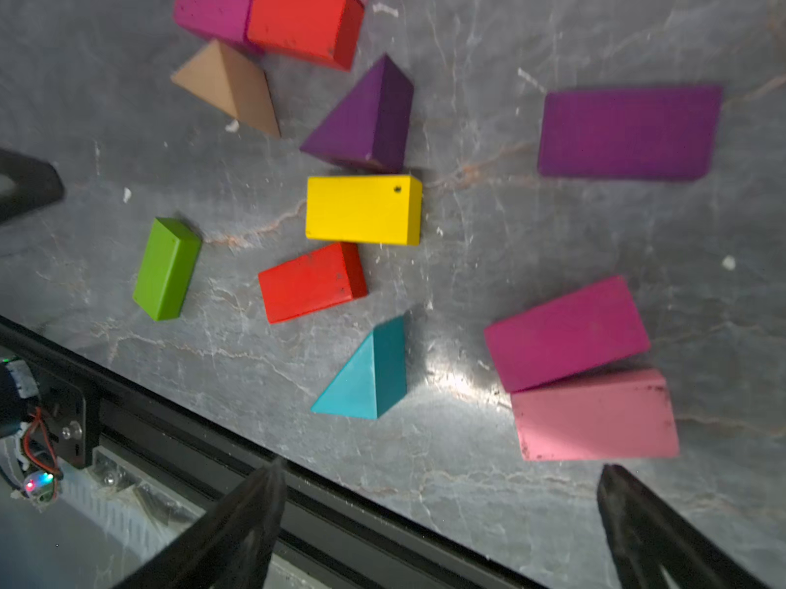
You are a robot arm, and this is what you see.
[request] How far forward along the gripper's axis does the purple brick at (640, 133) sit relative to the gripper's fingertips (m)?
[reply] Approximately 0.071 m.
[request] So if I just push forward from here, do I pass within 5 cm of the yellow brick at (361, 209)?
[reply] no
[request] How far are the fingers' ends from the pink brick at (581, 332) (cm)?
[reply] About 7.7 cm from the pink brick at (581, 332).
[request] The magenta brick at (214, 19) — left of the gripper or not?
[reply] yes
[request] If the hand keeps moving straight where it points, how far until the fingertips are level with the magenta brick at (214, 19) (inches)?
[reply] 6.6 in.
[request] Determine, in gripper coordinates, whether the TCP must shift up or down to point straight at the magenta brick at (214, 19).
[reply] For pointing at the magenta brick at (214, 19), the required vertical shift in the tool frame is up.
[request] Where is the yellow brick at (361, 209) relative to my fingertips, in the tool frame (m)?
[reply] The hand-frame displacement from the fingertips to the yellow brick at (361, 209) is 0.041 m to the left, 0.050 m up and 0.100 m forward.
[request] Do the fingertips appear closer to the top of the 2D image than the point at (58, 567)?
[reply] Yes.
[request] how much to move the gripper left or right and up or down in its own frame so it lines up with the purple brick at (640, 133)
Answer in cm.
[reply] The alignment correction needed for the purple brick at (640, 133) in the end effector's frame is 7.2 cm to the right and 8.3 cm up.
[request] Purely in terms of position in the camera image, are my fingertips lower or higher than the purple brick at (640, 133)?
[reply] In the camera image, the fingertips appear lower than the purple brick at (640, 133).
